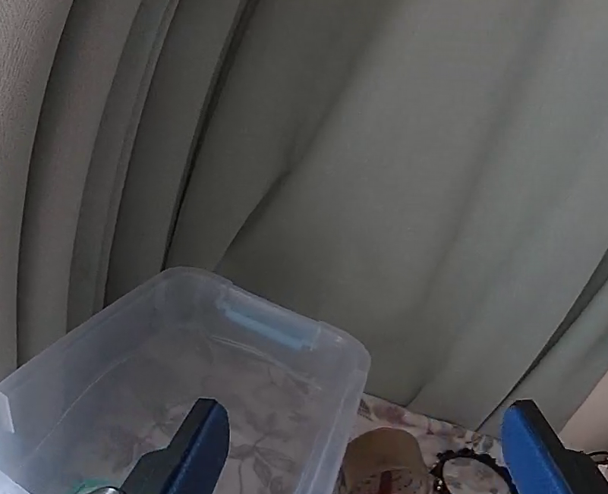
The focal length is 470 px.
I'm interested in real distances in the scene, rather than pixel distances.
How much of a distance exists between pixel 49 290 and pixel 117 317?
64mm

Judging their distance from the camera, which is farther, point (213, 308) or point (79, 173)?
point (213, 308)

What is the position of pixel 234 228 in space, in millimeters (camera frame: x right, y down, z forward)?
(-84, -22, 553)

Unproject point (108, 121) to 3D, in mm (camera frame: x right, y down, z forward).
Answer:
(-169, -109, 365)

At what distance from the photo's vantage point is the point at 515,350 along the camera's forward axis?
1.663ft

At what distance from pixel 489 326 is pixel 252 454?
11.99 inches

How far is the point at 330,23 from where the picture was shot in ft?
1.476

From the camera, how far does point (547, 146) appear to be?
436mm

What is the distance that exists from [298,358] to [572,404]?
41.1 centimetres

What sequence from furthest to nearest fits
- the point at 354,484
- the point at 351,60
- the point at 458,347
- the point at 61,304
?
the point at 458,347 > the point at 351,60 > the point at 354,484 > the point at 61,304

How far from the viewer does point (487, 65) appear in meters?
0.416

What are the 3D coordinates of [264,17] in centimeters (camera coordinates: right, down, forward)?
(-4.8, -24.6, 45.5)

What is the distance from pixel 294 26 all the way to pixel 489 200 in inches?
11.19

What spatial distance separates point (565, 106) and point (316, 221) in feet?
0.988

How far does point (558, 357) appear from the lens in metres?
0.504

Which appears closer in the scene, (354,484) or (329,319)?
(354,484)

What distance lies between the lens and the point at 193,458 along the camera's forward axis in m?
0.092

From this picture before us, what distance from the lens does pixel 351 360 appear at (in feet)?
1.319

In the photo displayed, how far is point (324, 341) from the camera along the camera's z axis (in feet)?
1.402

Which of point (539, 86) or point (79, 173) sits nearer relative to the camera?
point (79, 173)

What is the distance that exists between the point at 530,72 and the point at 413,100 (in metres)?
0.130

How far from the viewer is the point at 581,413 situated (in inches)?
22.06

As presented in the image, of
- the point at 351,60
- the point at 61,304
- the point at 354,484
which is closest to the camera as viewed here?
the point at 61,304
